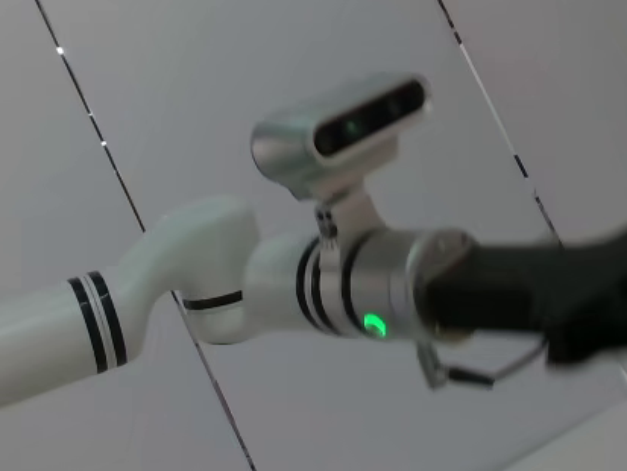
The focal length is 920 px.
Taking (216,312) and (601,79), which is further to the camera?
(601,79)

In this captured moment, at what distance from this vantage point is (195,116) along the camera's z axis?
0.961 m

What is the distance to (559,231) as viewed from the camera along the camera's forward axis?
1035mm

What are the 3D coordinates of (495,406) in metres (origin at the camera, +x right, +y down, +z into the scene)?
(0.194, 0.181, 0.987)

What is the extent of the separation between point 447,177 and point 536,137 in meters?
0.106

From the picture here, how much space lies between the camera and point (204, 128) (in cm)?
96.3

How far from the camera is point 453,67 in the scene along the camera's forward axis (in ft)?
3.368

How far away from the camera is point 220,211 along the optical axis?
1.859 ft

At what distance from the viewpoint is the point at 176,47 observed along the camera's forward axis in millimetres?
966

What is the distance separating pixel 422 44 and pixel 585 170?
228 mm

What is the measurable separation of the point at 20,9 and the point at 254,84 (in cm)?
24.7

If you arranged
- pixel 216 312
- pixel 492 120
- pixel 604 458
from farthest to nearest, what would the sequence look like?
1. pixel 492 120
2. pixel 604 458
3. pixel 216 312

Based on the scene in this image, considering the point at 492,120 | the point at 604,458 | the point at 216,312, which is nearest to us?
the point at 216,312

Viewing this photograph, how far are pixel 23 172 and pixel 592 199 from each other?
1.897 feet

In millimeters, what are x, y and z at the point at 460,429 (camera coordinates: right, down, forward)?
(155, 203, 976)

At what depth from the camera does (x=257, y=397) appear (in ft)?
3.087

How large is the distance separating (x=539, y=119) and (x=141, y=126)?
0.422 metres

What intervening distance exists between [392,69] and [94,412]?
478 mm

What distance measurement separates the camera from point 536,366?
100.2cm

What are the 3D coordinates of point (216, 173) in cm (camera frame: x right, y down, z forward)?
(-10.2, -6.4, 96.0)

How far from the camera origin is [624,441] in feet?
2.893
